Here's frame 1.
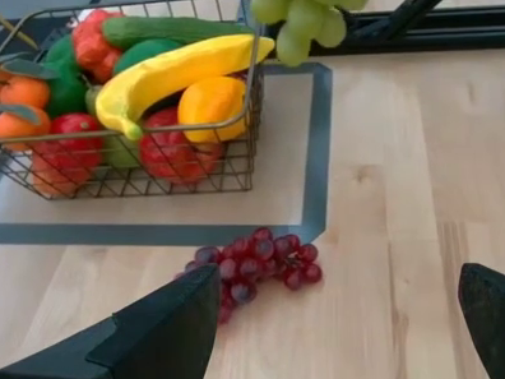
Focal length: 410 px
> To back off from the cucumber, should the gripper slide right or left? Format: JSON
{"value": "right"}
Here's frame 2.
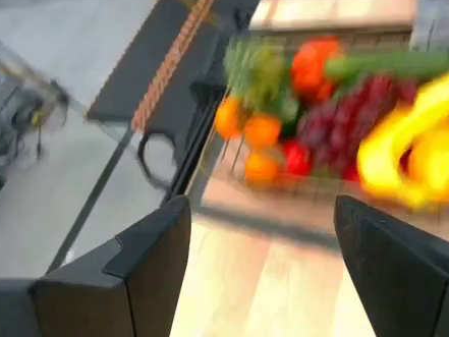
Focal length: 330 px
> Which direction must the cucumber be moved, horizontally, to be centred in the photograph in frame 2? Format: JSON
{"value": "left"}
